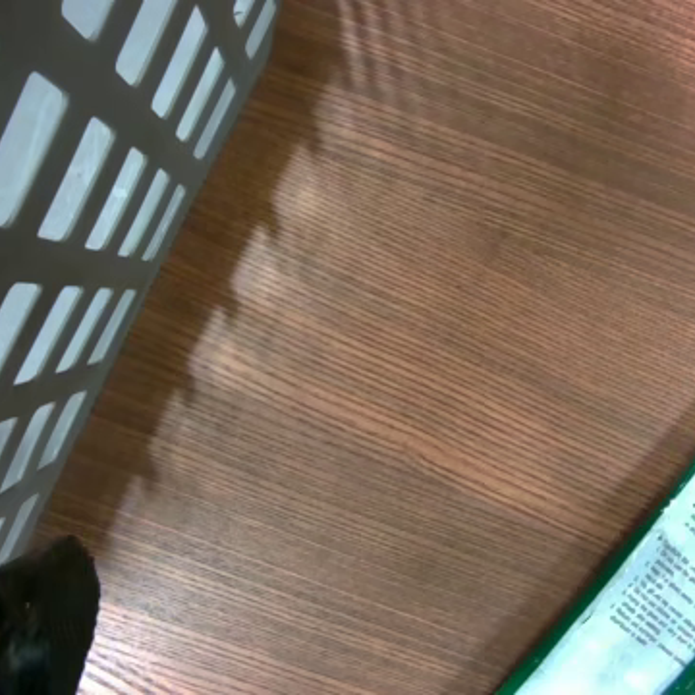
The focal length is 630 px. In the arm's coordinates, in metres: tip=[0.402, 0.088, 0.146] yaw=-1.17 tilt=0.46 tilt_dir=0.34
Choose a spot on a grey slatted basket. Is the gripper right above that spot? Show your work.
Grey slatted basket: pixel (18, 122)
Where the gripper would land: (411, 435)
Error right in the image ≈ -0.066 m
Error up in the image ≈ 0.070 m
Image right, in the arm's axes = (cos(yaw), sin(yaw)) = (cos(-1.17), sin(-1.17)) = (0.390, -0.921)
Image up, in the arm's axes = (-sin(yaw), cos(yaw)) = (0.921, 0.390)
Move = error right × image right + error up × image up = -0.066 × (0.390, -0.921) + 0.070 × (0.921, 0.390) = (0.039, 0.088) m
Target = tip + move = (0.402, 0.088) + (0.039, 0.088) = (0.441, 0.176) m
Length of the move = √(0.039² + 0.088²) = 0.096 m
Lined up (within 0.02 m)? 0.096 ≥ 0.02, so no
